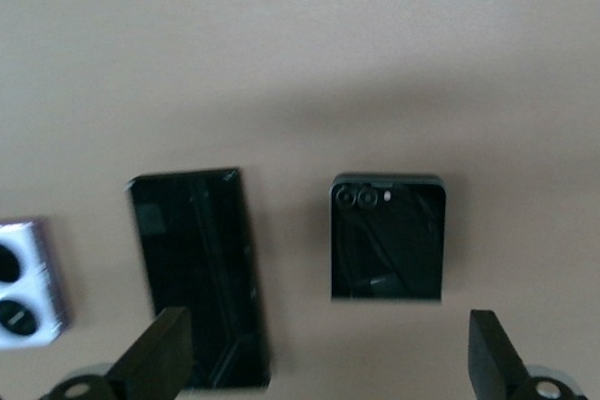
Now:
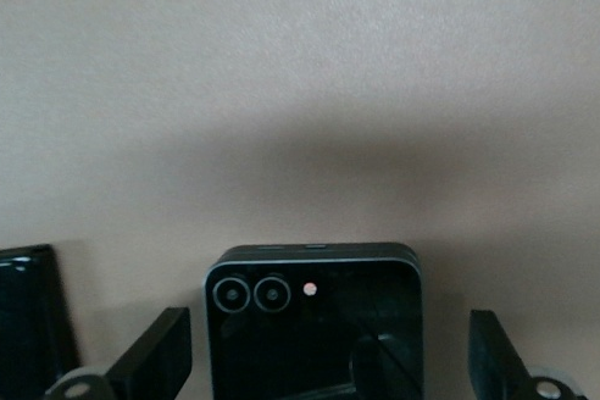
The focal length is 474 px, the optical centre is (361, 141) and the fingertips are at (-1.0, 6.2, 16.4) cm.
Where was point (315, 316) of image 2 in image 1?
[390, 209]
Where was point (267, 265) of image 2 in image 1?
[364, 182]
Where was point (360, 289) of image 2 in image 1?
[413, 196]
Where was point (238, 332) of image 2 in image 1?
[348, 218]
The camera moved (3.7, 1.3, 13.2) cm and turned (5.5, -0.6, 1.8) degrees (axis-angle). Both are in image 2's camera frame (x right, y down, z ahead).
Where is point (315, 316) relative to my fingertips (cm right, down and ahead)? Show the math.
Same point in image 1: (390, 209)
Lens distortion: small
With the camera's turn undone = (390, 209) rotated by (-5.5, 0.6, -1.8) degrees = (398, 255)
Shift in x = 398 - 315 = 83 px
Pixels from centre = 398 - 361 = 37 px
Depth = (focal length × move right - pixels from centre × move ahead) / shift = (474 × 3.7 - 37 × 13.2) / 83 = (1753.8 - 488.4) / 83 = 1265.4 / 83 = 15.2 cm
Right of the camera = (x - centre x) × depth / focal length = (315 - 361) × 15.2 / 474 = -1.5 cm
Down from the camera = (y - centre y) × depth / focal length = (316 - 141) × 15.2 / 474 = 5.6 cm
Offset = (right, down, depth) - fingertips = (-1.5, 5.6, 15.2) - (-1.0, 6.2, 16.4) = (-0.5, -0.6, -1.2) cm
If I closed now, would that point be between the fingertips? yes
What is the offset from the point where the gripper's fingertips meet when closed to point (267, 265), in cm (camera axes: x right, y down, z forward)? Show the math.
Same point in image 1: (364, 182)
Lens distortion: small
With the camera's turn undone = (364, 182) rotated by (-5.5, 0.6, -1.8) degrees = (371, 228)
Shift in x = 371 - 267 = 104 px
Pixels from centre = 371 - 361 = 10 px
Depth = (focal length × move right - pixels from centre × move ahead) / shift = (474 × 3.7 - 10 × 13.2) / 104 = (1753.8 - 132) / 104 = 1621.8 / 104 = 15.6 cm
Right of the camera = (x - centre x) × depth / focal length = (267 - 361) × 15.6 / 474 = -3.1 cm
Down from the camera = (y - centre y) × depth / focal length = (265 - 141) × 15.6 / 474 = 4.1 cm
Offset = (right, down, depth) - fingertips = (-3.1, 4.1, 15.6) - (-1.0, 6.2, 16.4) = (-2.1, -2.1, -0.8) cm
If I closed now, would that point be between the fingertips? no
